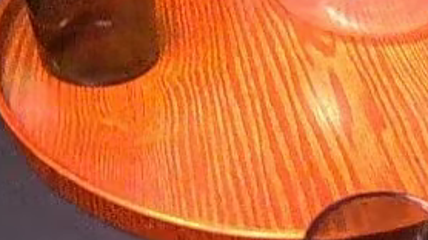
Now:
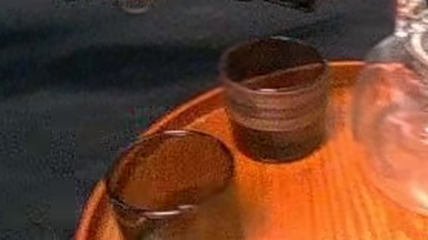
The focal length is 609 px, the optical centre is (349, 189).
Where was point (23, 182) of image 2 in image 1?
out of view
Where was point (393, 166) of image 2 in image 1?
out of view
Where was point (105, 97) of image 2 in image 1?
out of view
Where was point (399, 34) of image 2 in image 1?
out of view
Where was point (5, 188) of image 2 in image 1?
out of view
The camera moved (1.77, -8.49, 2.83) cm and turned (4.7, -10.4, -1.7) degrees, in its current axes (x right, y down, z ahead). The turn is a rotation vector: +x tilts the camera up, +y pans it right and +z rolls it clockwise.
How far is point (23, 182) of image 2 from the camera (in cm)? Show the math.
Same point in image 1: out of view, so can't triangulate
Estimated depth ~ 39.5 cm
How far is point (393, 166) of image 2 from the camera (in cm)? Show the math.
Same point in image 1: out of view, so can't triangulate
Estimated depth ~ 36.0 cm
